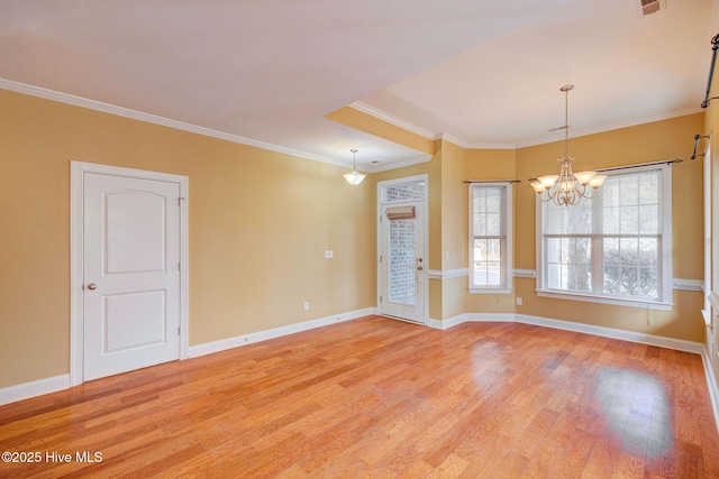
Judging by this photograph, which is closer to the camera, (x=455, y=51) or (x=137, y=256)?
(x=455, y=51)

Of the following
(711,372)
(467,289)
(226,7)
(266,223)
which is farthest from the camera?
(467,289)

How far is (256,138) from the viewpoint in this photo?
4191 mm

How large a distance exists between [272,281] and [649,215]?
17.1 feet

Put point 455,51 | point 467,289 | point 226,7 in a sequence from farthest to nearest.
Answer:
point 467,289
point 455,51
point 226,7

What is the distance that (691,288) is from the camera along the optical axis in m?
3.82

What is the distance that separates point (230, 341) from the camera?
13.3 feet

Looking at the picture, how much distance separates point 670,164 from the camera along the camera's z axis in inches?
155

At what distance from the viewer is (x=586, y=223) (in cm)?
465

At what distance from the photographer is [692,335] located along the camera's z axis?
12.6ft

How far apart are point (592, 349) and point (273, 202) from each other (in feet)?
15.2

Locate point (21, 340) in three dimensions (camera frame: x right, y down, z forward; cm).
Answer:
(-298, 89, 275)

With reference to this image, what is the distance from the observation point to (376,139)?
415 cm

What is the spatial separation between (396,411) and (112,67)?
359cm

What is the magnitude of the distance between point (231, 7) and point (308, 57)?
0.64 metres

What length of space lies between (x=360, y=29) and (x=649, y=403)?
3791 mm

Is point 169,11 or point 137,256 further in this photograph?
point 137,256

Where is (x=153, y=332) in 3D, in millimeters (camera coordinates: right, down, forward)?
(-2305, 1043, 3494)

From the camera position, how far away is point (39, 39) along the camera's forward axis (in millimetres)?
2154

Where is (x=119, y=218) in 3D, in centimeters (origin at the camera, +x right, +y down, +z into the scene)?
(-252, -22, 328)

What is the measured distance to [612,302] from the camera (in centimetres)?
439

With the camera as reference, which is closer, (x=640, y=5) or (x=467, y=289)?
(x=640, y=5)

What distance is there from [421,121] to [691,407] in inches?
156
